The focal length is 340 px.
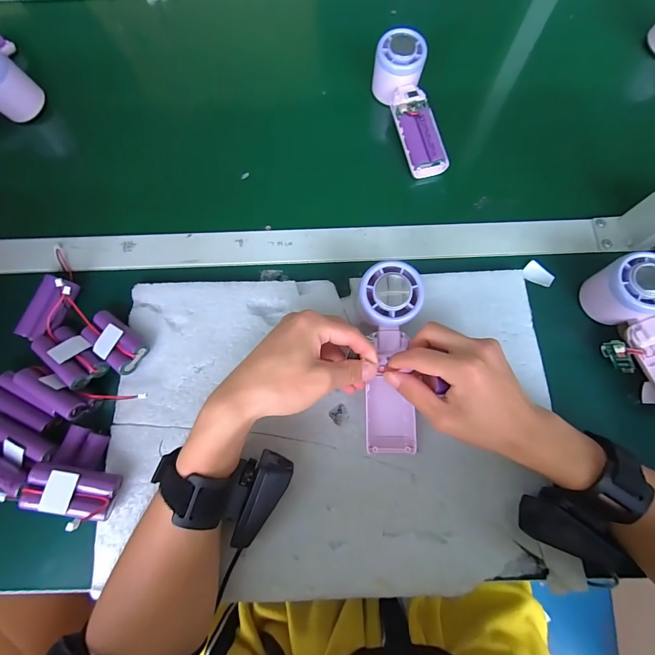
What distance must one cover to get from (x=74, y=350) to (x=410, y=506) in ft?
1.115

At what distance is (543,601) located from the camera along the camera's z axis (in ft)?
2.951

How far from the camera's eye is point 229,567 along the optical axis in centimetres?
28.3

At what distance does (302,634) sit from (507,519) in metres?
0.255

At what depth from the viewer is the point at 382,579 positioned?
28.5 cm

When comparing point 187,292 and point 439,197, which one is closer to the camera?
point 187,292

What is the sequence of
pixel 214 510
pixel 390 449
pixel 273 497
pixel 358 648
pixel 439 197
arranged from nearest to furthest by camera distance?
1. pixel 214 510
2. pixel 273 497
3. pixel 390 449
4. pixel 358 648
5. pixel 439 197

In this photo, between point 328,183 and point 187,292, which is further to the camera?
point 328,183

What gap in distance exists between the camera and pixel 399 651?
1.115 feet

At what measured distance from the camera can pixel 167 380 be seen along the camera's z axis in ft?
1.080

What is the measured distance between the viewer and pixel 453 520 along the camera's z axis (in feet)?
0.962

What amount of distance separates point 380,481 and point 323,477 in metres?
0.051

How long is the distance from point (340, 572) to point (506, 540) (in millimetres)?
142

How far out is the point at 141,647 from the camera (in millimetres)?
224

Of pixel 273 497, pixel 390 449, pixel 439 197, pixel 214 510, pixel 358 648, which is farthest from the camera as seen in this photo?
pixel 439 197

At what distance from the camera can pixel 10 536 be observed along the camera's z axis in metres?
0.304

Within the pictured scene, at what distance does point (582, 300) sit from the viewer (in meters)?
0.347

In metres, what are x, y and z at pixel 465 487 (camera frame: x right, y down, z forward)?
(0.121, 0.140, 0.301)

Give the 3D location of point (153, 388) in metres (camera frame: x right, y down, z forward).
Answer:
(-0.164, 0.058, 0.326)

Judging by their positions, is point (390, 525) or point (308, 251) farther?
point (308, 251)

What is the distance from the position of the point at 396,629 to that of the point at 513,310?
0.351m

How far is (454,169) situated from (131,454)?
808 millimetres

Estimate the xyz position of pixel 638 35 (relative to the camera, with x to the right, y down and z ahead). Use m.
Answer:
(0.417, -0.391, 0.462)
